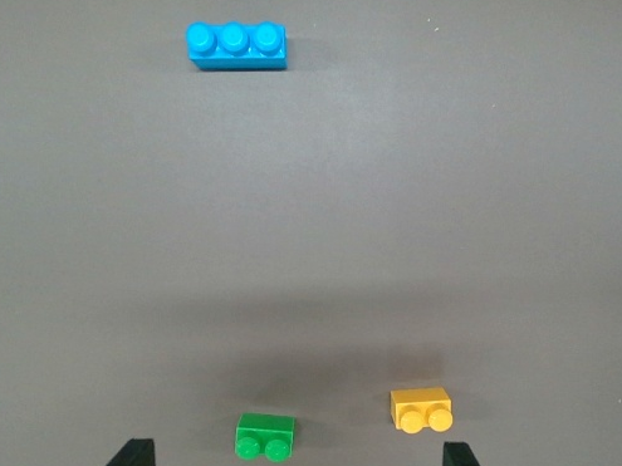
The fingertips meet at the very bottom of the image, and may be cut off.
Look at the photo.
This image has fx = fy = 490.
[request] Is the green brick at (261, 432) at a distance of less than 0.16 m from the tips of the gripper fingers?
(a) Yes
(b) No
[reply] (b)
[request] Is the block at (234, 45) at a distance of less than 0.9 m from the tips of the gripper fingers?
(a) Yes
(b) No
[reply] (a)
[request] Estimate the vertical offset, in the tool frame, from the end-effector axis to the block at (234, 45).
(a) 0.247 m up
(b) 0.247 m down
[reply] (a)
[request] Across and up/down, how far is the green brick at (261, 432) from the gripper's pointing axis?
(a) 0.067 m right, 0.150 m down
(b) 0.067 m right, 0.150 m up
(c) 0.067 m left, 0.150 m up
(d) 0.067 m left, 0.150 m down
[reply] (d)
